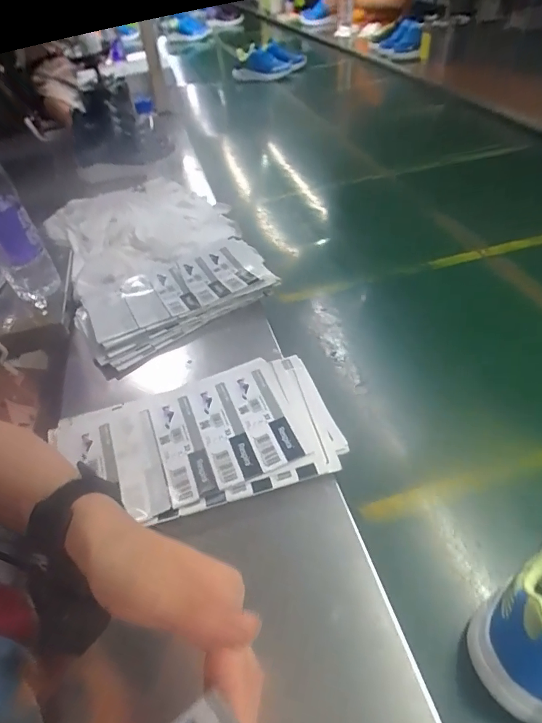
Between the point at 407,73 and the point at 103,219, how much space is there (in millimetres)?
1630

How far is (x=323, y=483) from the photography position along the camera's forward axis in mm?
401

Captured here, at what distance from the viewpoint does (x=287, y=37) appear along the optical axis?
7.852 ft

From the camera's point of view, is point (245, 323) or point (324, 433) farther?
point (245, 323)

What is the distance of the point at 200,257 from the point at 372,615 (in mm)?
526

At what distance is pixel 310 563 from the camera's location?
1.171ft

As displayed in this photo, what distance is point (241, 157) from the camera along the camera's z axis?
2.35 metres

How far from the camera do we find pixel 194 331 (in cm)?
57.5

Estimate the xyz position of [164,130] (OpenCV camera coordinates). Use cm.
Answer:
(-22.9, -49.7, 93.9)

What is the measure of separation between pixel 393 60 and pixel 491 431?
5.409ft

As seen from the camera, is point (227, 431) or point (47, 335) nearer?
point (227, 431)

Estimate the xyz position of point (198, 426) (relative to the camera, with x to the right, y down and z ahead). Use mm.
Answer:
(-76, 68, 455)

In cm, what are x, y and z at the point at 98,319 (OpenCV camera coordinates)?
(-23.7, -5.7, 60.0)

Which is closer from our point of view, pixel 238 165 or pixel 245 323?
pixel 245 323

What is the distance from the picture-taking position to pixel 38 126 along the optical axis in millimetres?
2136

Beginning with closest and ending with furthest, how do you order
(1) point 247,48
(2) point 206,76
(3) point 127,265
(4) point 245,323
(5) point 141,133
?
(4) point 245,323
(3) point 127,265
(5) point 141,133
(1) point 247,48
(2) point 206,76

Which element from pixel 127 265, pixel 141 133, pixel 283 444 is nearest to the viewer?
pixel 283 444

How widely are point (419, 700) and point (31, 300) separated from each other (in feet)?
2.05

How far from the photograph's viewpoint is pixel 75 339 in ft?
2.00

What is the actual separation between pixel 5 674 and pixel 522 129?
1227 millimetres

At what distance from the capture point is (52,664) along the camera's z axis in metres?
0.34

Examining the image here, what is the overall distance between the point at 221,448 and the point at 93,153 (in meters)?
0.85

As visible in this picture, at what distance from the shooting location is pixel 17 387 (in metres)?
0.61
